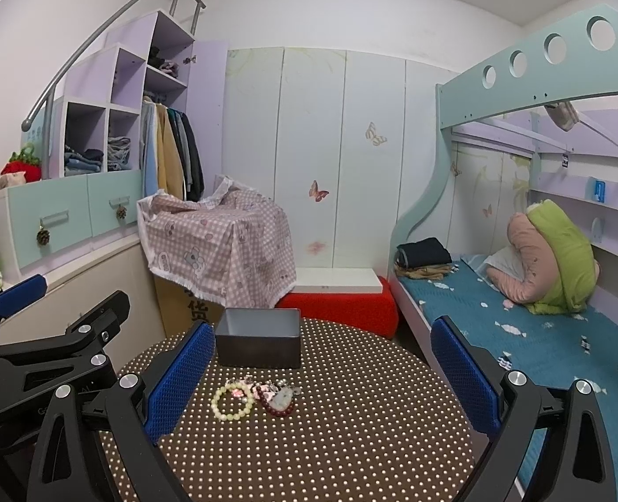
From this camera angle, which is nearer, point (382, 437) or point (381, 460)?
point (381, 460)

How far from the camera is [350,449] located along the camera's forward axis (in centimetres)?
27.4

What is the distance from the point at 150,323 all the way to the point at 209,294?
0.394 m

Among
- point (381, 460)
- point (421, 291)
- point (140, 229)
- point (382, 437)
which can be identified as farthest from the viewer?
point (421, 291)

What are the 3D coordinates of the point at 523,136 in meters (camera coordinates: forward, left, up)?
(1.433, -1.600, 0.860)

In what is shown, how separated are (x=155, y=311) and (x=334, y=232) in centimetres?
117.5

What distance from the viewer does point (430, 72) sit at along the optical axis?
4.681 ft

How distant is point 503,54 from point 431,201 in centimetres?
108.2

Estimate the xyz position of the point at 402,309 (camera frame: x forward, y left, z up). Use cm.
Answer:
(148.5, -53.5, -33.7)

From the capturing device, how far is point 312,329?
0.557 metres

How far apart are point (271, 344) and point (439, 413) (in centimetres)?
28.4

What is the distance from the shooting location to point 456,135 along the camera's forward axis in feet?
4.949

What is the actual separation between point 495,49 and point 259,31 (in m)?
1.805

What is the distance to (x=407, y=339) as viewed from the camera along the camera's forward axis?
162.0 centimetres

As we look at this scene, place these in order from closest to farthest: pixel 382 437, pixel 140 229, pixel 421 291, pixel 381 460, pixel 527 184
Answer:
pixel 381 460 → pixel 382 437 → pixel 140 229 → pixel 421 291 → pixel 527 184

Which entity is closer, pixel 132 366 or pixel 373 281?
pixel 132 366

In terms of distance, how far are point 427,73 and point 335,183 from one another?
3.373 ft

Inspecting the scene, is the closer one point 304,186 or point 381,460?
point 381,460

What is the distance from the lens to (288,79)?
4.883 ft

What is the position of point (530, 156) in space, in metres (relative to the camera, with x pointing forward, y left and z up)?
(1.501, -1.717, 0.735)

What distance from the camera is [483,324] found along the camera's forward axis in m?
1.009

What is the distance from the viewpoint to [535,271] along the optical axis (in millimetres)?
1042

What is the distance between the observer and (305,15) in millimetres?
1342
